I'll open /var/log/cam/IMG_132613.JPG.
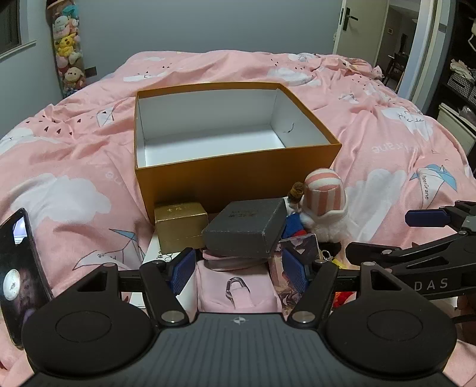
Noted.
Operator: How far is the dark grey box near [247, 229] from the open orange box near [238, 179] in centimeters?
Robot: 8.3 centimeters
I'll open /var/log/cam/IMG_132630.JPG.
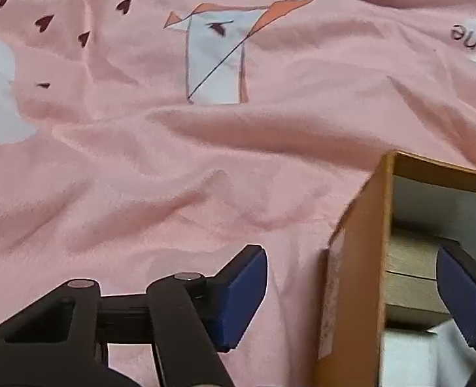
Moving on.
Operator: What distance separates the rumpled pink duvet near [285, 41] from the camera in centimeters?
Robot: 34.9 centimeters
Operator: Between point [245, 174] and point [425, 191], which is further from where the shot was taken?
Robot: point [245, 174]
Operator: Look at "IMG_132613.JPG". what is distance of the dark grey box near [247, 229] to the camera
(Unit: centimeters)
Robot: 23.5 centimeters
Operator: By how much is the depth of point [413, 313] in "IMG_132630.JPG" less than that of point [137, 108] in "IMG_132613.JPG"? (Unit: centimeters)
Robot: 11.7 centimeters
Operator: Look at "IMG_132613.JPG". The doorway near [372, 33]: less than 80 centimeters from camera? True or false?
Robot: false
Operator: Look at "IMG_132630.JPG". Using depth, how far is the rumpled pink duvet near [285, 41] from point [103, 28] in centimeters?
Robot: 14.0 centimeters
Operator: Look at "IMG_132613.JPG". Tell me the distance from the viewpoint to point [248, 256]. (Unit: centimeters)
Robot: 24.5 centimeters
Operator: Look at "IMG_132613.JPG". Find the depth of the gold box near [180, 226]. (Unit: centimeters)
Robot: 25.6 centimeters
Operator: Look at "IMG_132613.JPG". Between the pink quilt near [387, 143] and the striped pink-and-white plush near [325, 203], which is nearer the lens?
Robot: the striped pink-and-white plush
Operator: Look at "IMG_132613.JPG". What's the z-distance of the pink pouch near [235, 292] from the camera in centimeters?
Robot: 25.3 centimeters
